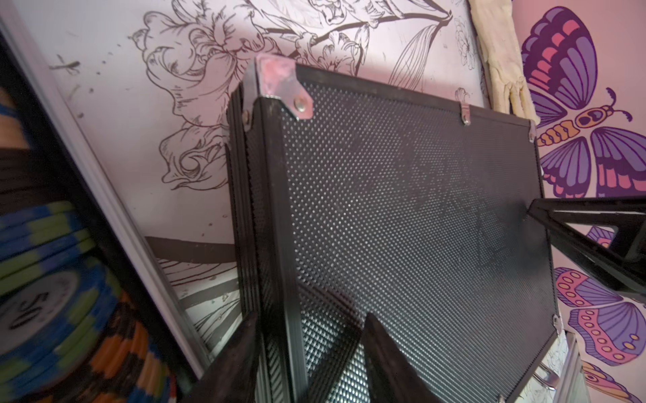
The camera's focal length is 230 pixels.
Which one is more distant from the lens: the dimpled lid near (401, 209) or the spot at (273, 225)? -> the dimpled lid near (401, 209)
Checking: how far is the spot at (142, 342) from my camera right now (mm)? Write numbers in words. -> eighty-two millimetres
How far apart, point to point, are the dimpled lid near (401, 209) and the spot at (519, 186) (mm)? Write numbers in words. -> one hundred sixty-nine millimetres
Give me the depth of the spot at (443, 243). Report lengths in mm. Write numbers in words. -> one hundred thirty-six millimetres
Is the spot at (570, 208) more distant from the camera than 82 millimetres? True or false? -> true
closer to camera: the spot at (105, 243) or the spot at (519, 186)? -> the spot at (105, 243)
Does the spot at (365, 41) lie beyond 150 millimetres of the camera? True or false? -> true
